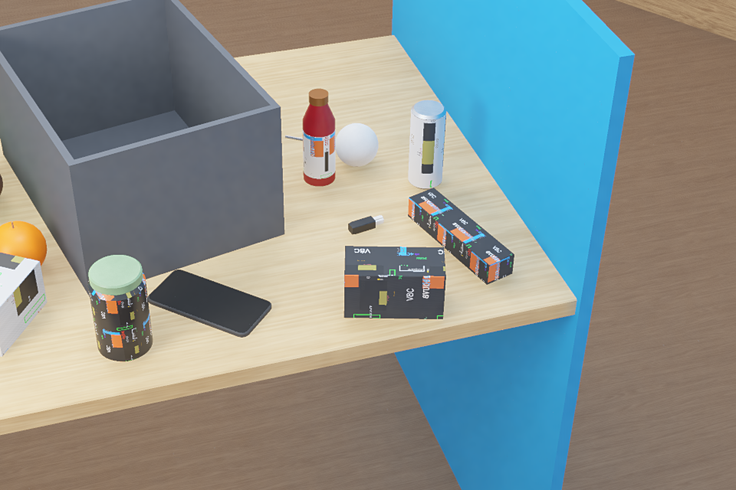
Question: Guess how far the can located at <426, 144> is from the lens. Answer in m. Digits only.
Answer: 1.89

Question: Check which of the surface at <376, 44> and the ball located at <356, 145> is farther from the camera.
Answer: surface at <376, 44>

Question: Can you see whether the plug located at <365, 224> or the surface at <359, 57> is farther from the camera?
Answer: surface at <359, 57>

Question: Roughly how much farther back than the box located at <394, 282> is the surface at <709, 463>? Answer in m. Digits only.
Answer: 0.84

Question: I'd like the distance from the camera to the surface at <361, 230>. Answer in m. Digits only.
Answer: 1.85

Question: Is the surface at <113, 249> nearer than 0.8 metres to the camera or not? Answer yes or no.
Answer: no

